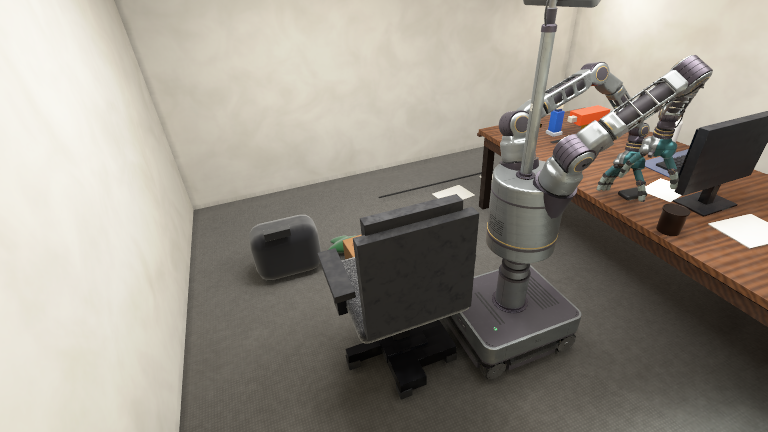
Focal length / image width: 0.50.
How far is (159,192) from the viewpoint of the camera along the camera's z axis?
2877 millimetres

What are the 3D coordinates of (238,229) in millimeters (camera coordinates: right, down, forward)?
(-1342, 125, 3648)

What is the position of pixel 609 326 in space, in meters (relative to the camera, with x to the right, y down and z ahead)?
(1.418, 0.695, 2.487)

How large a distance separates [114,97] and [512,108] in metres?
3.995

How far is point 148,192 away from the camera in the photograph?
260.7cm

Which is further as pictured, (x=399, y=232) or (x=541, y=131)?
(x=541, y=131)

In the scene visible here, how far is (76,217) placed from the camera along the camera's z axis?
1.563 meters

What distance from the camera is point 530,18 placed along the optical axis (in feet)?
13.938

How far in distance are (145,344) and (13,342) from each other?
0.935 m

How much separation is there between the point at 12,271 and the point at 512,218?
181.9cm

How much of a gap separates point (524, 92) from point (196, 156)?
368.5 cm

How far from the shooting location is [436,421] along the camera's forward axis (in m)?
2.044

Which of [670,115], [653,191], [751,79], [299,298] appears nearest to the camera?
[670,115]

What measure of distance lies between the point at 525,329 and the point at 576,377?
416mm

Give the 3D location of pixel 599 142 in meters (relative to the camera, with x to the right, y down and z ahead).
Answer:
(0.844, -0.288, 1.550)

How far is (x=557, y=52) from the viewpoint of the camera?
458.3cm

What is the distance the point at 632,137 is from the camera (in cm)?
216.1

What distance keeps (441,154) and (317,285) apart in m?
2.467

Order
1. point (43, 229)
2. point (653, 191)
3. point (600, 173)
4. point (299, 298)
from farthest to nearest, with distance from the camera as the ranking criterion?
point (299, 298)
point (600, 173)
point (653, 191)
point (43, 229)

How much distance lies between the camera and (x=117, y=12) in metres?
2.980

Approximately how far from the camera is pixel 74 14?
82.36 inches

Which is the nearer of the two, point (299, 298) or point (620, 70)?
point (299, 298)
